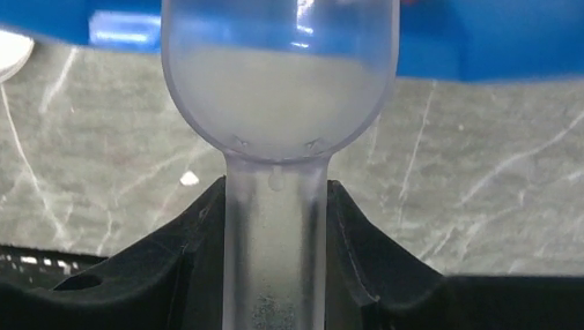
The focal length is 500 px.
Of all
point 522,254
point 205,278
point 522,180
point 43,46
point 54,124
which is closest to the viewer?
point 205,278

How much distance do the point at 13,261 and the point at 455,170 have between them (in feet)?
0.891

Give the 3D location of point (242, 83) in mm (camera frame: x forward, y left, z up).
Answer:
(117, 12, 19)

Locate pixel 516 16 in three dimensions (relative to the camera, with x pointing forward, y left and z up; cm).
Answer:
(13.6, -6.3, 4.2)

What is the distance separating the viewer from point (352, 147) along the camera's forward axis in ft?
0.854

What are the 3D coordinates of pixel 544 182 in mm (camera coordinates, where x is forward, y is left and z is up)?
(275, -139, -10)

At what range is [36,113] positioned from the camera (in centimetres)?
24.8

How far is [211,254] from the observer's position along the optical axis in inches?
3.92

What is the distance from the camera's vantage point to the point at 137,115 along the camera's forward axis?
24.9 centimetres

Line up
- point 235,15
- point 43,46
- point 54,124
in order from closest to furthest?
point 235,15
point 43,46
point 54,124

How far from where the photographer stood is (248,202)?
0.406ft

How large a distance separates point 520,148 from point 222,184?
18.7 centimetres

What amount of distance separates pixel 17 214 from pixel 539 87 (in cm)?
29.1

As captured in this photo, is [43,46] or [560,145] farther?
[560,145]

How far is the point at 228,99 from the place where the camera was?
0.118 m

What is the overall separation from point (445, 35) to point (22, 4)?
12.3cm

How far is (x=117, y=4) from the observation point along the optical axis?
0.155m

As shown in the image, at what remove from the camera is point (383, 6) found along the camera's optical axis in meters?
0.123

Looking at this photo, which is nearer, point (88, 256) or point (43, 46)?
point (43, 46)

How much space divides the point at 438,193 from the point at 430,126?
4.7 centimetres

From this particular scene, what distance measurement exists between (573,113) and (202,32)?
0.207 meters

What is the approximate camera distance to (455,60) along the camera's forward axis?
16.4cm

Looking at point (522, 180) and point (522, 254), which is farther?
point (522, 254)
